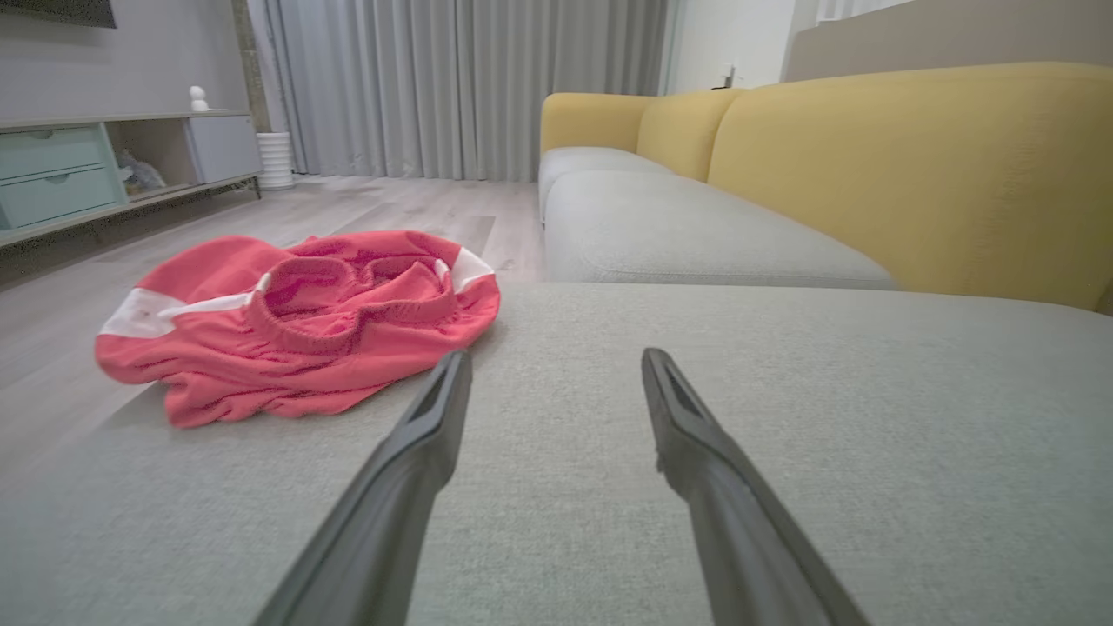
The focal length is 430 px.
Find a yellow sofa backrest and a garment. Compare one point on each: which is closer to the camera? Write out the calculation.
Yellow sofa backrest: at (941, 166), depth ≈ 67.4 cm
Garment: at (276, 331), depth ≈ 24.7 cm
Depths: 24.7 < 67.4
Closer to the camera: garment
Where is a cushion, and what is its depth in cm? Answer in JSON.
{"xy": [643, 227], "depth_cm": 78.6}
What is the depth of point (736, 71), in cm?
208.1
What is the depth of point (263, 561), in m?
0.180
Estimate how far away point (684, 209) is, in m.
0.908
